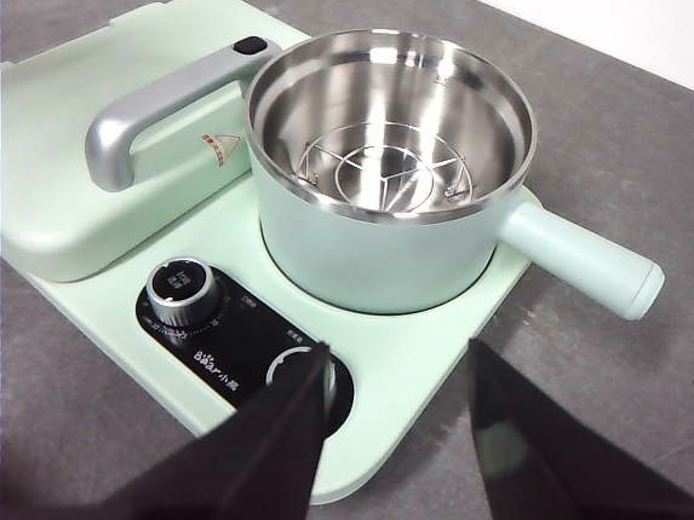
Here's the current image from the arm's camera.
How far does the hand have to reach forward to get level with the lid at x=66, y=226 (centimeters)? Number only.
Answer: 16.3
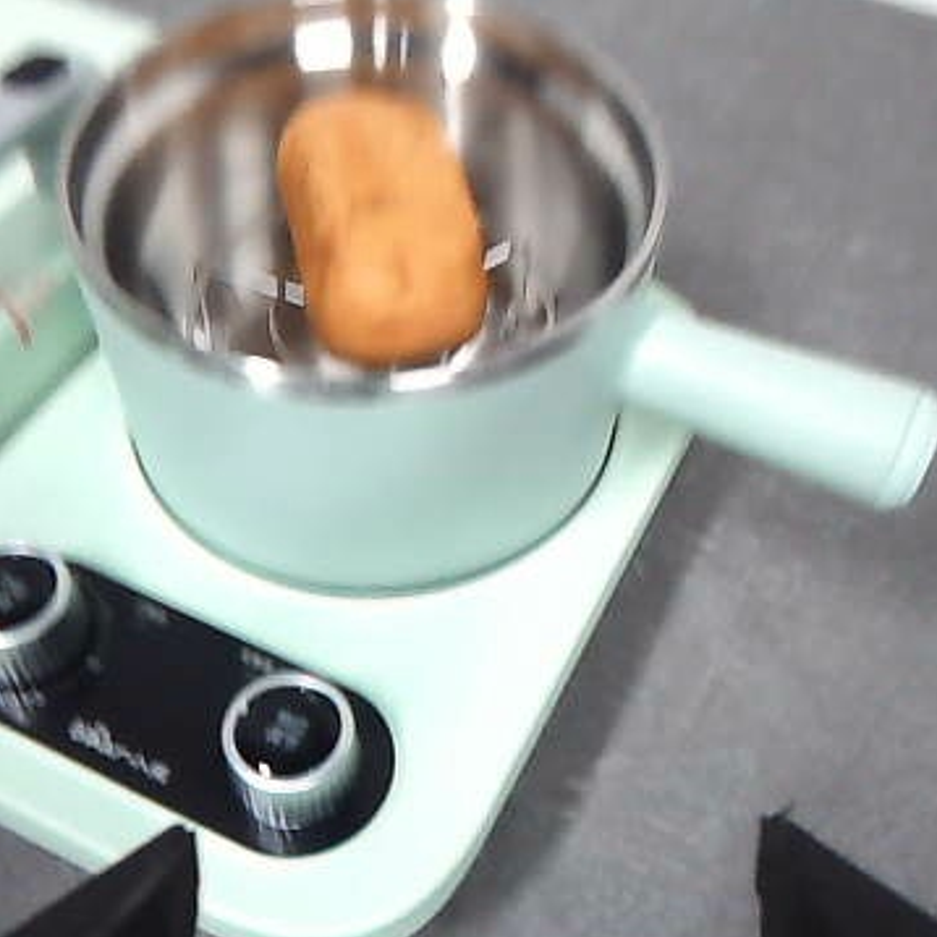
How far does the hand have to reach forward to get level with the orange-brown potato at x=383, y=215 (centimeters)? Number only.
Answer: 21.4
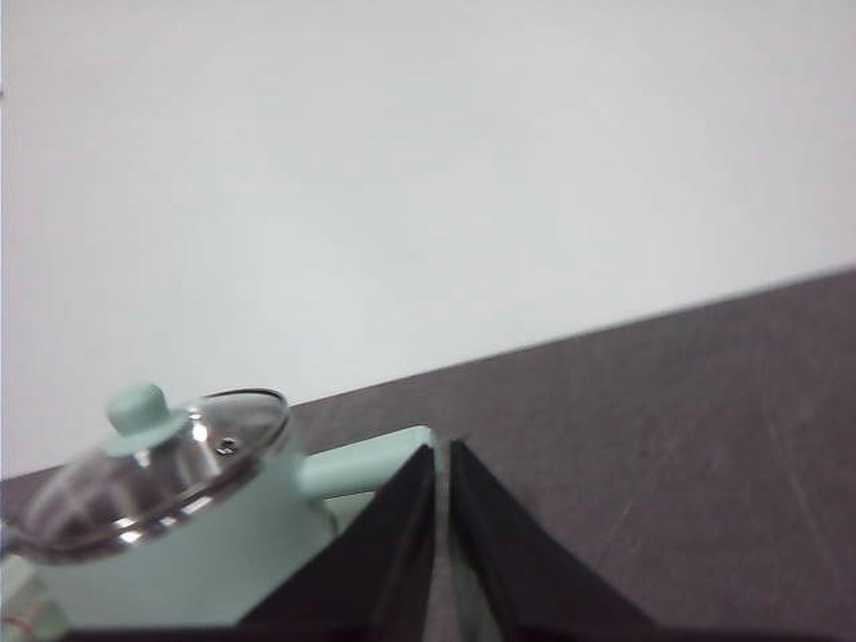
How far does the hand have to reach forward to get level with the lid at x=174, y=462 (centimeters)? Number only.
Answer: 17.8
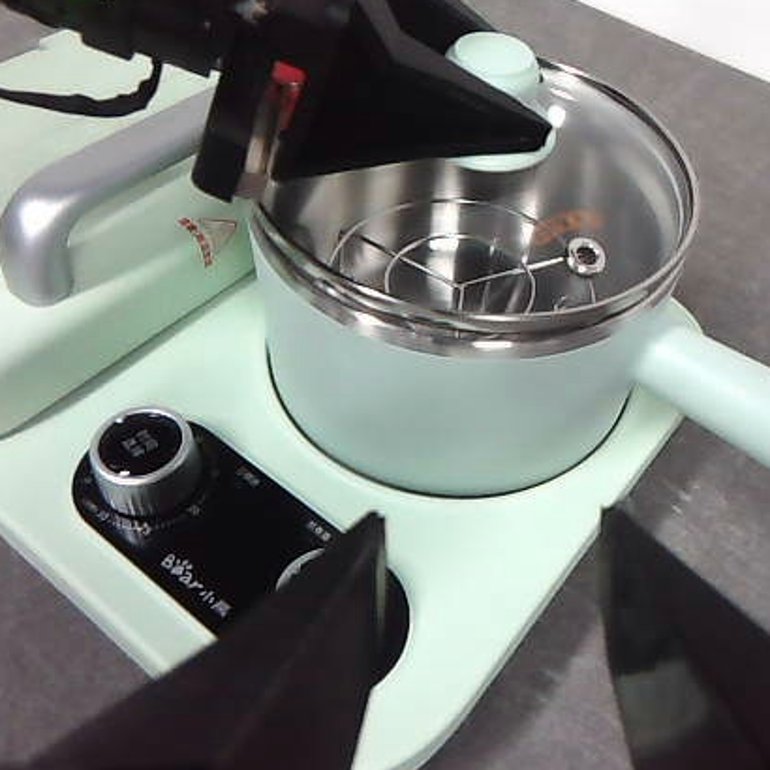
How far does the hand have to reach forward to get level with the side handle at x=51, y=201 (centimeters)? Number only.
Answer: 18.0
